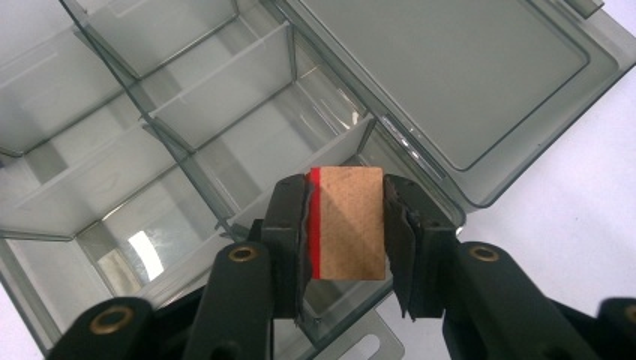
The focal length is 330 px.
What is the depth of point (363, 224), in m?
0.089
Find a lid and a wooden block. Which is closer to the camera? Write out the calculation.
Lid: at (485, 71), depth ~ 16.1 cm
Wooden block: at (345, 225), depth ~ 8.8 cm
Compare the depths: 8.8 < 16.1
Closer: wooden block
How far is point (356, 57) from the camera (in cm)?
15.9
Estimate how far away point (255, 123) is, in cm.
15.8
